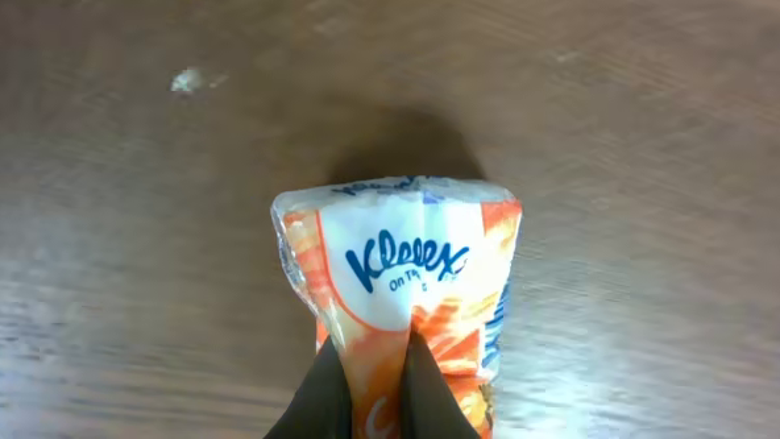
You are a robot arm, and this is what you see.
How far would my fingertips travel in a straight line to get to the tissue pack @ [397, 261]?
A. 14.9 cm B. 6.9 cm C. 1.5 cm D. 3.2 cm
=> D
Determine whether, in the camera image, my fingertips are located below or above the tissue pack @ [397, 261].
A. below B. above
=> A
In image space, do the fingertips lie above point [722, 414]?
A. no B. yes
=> B
